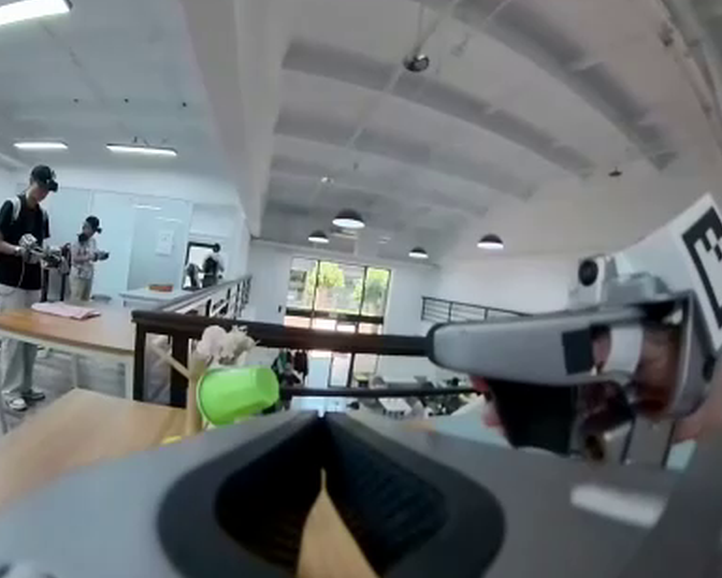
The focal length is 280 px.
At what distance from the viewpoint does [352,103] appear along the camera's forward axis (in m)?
3.597

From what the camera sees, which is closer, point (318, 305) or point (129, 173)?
point (129, 173)

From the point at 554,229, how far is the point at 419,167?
10.037 feet

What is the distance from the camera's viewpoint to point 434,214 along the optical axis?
678.0cm

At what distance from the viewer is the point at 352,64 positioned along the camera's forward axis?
2.852 m

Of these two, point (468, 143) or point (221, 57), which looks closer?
point (221, 57)

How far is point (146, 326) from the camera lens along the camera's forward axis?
79.2 cm

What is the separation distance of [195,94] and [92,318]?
12.690 feet

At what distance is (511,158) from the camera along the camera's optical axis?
4.612 metres

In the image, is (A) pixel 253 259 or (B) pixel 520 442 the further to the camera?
(A) pixel 253 259

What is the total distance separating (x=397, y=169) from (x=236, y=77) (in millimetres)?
4527

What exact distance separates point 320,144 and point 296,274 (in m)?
2.822

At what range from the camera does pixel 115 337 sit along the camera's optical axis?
109.5 centimetres

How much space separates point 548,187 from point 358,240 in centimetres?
433.2

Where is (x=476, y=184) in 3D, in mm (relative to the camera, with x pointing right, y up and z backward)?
(2380, 2085, -5425)

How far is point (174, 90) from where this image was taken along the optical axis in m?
3.079

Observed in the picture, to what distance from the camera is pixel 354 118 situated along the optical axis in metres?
3.970

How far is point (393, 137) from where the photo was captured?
14.689ft

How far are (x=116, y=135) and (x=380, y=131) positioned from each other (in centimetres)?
502.4

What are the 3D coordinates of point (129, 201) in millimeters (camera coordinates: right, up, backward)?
(-4288, 1631, -4052)

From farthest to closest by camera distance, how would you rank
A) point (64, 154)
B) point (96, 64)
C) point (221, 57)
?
point (64, 154) > point (96, 64) > point (221, 57)

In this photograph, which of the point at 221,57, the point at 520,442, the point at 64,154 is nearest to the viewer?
the point at 520,442

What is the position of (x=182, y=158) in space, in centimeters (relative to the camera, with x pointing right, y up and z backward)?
(-335.2, 250.8, -435.7)
